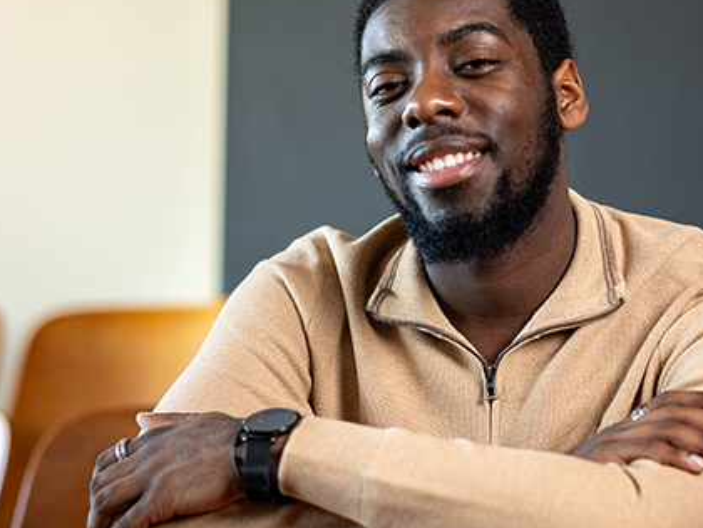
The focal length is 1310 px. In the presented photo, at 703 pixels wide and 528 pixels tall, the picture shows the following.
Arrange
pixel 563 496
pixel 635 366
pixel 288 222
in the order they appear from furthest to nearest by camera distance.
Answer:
pixel 288 222
pixel 635 366
pixel 563 496

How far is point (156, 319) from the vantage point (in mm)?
3566

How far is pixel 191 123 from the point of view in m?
3.99

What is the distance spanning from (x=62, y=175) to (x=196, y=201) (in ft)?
1.47

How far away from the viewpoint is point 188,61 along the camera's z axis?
13.1 ft

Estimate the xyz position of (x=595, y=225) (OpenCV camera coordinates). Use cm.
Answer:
(33, -5, 177)

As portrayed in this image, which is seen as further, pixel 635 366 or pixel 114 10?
pixel 114 10

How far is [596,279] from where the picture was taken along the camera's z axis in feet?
5.53

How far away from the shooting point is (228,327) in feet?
5.84

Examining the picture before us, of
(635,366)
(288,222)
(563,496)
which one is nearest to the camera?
(563,496)

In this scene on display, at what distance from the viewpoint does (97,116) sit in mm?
4079

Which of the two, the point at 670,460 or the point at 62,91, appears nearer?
the point at 670,460

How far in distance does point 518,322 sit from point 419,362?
0.14 metres

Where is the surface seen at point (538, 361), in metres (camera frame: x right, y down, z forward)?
(0.24, 0.13, 1.67)

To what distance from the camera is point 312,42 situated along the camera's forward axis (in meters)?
3.76

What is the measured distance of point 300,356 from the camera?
1.77m

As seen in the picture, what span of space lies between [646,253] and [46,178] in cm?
277

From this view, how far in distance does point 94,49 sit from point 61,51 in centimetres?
11

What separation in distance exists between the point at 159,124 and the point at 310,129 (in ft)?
1.76

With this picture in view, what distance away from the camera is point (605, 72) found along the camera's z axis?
344 cm

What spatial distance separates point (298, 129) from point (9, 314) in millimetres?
1102

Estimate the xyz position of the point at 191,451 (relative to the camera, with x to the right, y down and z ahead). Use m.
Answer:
(-0.18, 0.21, 1.53)
